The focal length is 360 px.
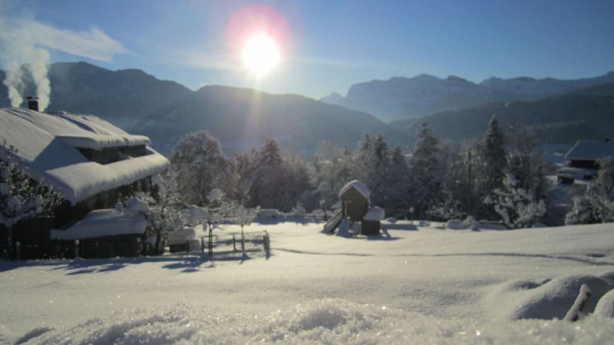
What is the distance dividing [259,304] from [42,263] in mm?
11257

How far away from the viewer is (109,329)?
402 centimetres

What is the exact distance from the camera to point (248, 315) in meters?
5.12

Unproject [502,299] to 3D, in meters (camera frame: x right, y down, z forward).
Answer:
(3.29, 2.14, 6.00)

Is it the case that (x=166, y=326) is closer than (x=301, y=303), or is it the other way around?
(x=166, y=326)

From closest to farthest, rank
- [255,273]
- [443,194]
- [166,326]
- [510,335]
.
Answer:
[510,335] → [166,326] → [255,273] → [443,194]

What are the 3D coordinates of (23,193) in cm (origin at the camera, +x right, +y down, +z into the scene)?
(-1248, 92, 1574)

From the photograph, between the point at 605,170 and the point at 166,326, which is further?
the point at 605,170

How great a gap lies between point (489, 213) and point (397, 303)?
1707 inches

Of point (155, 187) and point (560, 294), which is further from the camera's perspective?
point (155, 187)

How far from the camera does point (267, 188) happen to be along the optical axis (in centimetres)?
5100

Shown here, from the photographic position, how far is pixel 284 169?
52.8 m

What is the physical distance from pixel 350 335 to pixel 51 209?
17.9m

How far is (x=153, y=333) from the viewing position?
3904 millimetres

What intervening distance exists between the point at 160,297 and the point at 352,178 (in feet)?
146

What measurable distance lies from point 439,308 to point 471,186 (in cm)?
4767

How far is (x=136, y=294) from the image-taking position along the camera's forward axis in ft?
25.4

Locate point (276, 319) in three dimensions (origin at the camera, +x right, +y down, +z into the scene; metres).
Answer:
(-0.37, 1.83, 4.43)

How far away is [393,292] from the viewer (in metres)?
6.72

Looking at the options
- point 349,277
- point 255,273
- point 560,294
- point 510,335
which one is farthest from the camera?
point 255,273

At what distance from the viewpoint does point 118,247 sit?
17.3 m

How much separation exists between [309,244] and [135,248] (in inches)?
345

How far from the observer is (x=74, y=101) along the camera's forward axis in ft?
230
